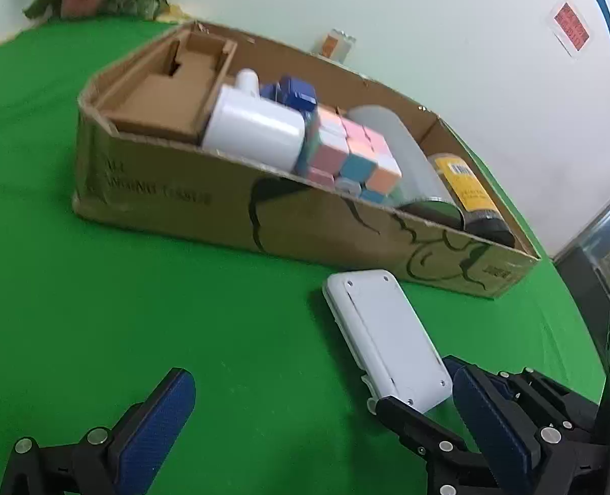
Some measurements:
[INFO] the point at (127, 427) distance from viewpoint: 69 millimeters
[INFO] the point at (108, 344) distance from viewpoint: 138 millimeters
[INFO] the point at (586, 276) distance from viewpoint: 1818 millimeters
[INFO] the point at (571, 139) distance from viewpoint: 1172 millimeters
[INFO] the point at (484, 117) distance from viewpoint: 1104 millimeters
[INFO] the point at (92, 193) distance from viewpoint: 175 millimeters
